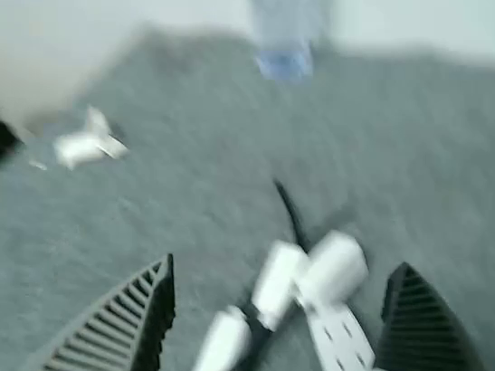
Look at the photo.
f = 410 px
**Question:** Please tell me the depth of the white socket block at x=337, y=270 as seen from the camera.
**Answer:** 26.9 centimeters

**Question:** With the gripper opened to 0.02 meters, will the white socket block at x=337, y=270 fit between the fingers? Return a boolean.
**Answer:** False

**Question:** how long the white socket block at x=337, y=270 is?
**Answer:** 5.8 centimeters

